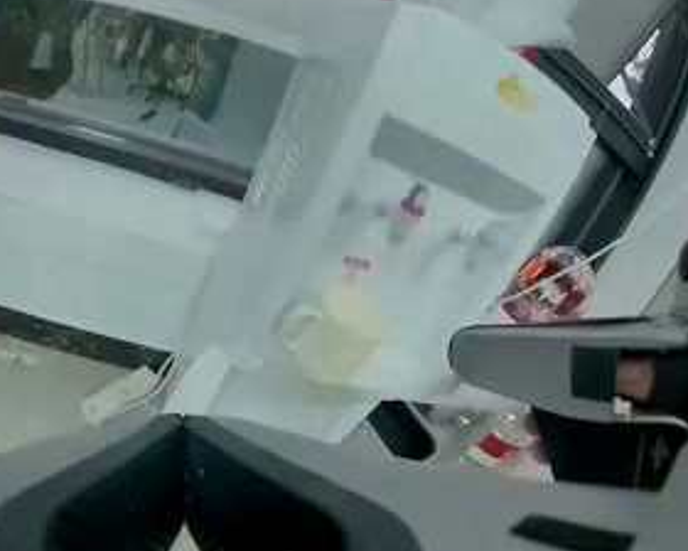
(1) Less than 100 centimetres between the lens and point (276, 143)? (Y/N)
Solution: Y
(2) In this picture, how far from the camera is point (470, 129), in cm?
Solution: around 37.1 centimetres
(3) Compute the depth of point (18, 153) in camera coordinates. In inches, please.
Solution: around 23.1 inches
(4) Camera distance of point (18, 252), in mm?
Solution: around 534 millimetres
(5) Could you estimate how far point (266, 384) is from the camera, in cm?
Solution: around 51.0 centimetres
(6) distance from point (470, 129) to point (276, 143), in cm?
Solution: around 28.5 centimetres
